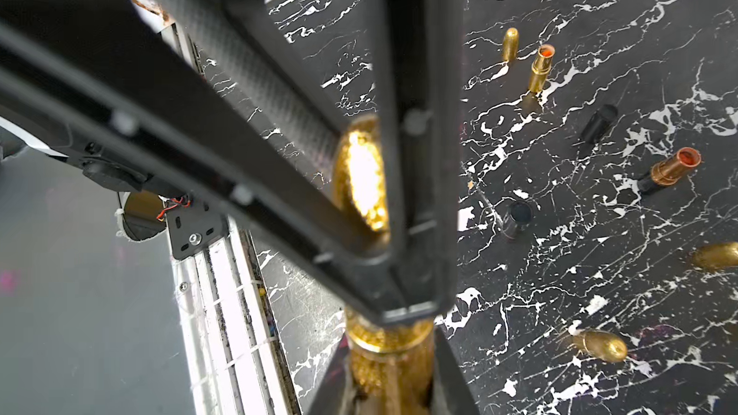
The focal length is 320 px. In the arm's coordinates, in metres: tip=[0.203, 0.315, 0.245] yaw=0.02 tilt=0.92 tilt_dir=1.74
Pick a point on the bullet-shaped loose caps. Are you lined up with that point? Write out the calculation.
Bullet-shaped loose caps: at (719, 256)
Where the gripper would land if lowered straight down: (446, 328)
Offset right in the picture ≈ 0.229 m
Offset up in the picture ≈ 0.053 m
Picture right, in the arm's axes = (cos(yaw), sin(yaw)) = (cos(0.02), sin(0.02)) = (1.000, 0.020)
Picture up, in the arm's axes = (-sin(yaw), cos(yaw)) = (-0.020, 1.000)
Move = offset right · picture right + offset up · picture up = 0.229 · (1.000, 0.020) + 0.053 · (-0.020, 1.000) = (0.228, 0.058) m
Target = tip + move = (0.203, 0.315) + (0.228, 0.058) = (0.431, 0.373) m
Length of the move = √(0.228² + 0.058²) = 0.235 m
Lined up (within 0.02 m)? 0.235 ≥ 0.02, so no
